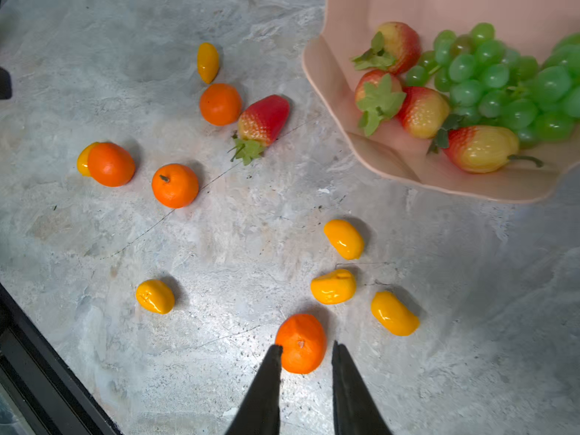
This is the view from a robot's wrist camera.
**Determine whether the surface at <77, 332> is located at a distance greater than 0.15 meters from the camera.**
Yes

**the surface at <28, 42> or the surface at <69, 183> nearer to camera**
It looks like the surface at <69, 183> is nearer.

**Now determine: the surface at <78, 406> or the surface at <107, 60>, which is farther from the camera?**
The more distant is the surface at <107, 60>.

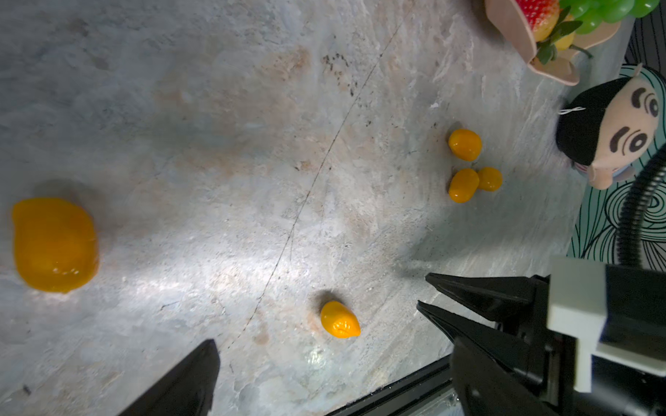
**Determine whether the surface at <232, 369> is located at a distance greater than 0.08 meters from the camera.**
Yes

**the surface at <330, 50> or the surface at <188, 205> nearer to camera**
It looks like the surface at <188, 205> is nearer.

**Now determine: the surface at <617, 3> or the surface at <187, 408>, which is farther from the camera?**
The more distant is the surface at <617, 3>.

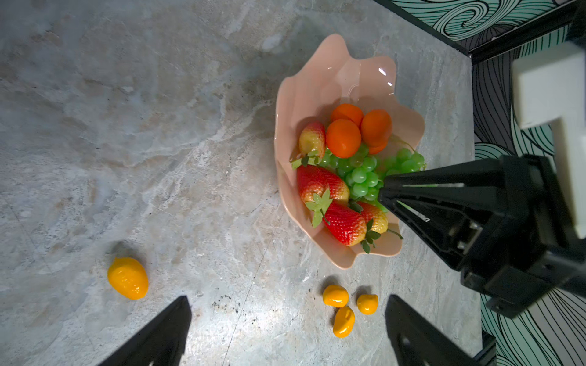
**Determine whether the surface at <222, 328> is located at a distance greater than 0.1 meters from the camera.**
Yes

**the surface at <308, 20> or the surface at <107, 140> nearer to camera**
It looks like the surface at <107, 140> is nearer.

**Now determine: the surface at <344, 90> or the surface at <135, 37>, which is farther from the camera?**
The more distant is the surface at <344, 90>.

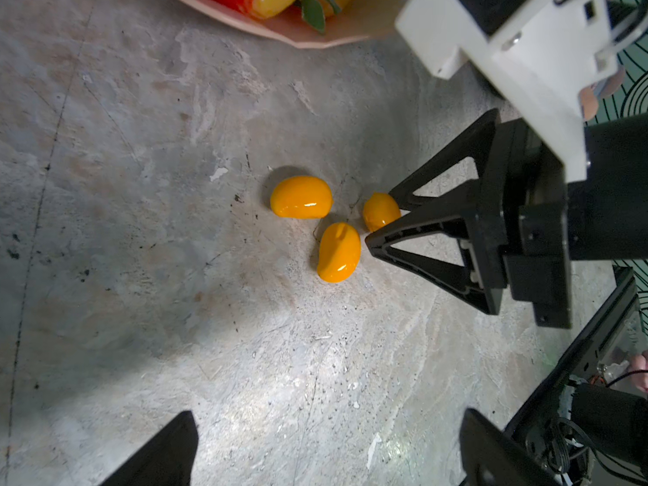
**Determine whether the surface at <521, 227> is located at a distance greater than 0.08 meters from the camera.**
Yes

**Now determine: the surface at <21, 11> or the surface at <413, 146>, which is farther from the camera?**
The more distant is the surface at <413, 146>.

